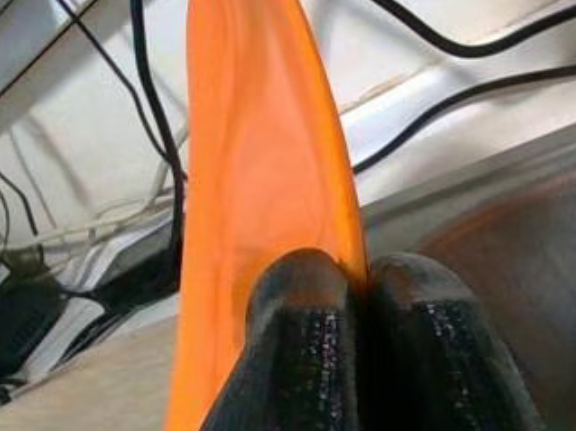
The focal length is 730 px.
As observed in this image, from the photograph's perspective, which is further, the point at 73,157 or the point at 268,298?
the point at 73,157

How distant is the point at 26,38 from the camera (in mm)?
540

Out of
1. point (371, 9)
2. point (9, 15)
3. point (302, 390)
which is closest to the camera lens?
point (302, 390)

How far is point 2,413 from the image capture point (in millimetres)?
611

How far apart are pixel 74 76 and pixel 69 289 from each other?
253 millimetres

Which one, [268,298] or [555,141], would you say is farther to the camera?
[555,141]

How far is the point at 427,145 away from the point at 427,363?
38.6 cm

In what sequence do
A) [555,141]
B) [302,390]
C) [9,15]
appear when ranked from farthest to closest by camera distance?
1. [9,15]
2. [555,141]
3. [302,390]

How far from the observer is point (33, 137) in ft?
2.09

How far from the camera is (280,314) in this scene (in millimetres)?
76

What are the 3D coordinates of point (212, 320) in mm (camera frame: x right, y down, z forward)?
(-22, 31, 214)

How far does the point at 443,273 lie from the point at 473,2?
1.159ft

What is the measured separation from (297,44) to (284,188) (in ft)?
0.14

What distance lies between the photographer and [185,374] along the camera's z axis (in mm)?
238

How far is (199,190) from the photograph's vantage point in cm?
22.9

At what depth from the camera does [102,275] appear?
0.64 m

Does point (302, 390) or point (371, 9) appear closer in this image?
point (302, 390)

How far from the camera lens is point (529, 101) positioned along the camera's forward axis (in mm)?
394

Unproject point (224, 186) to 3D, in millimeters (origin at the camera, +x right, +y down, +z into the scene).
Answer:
(-17, -8, 204)

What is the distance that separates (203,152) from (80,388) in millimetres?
358

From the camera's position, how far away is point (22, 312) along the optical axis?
2.436ft

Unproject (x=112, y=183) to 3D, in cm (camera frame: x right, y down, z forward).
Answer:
(-15.2, -2.8, 63.6)

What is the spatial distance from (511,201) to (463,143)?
0.07 metres
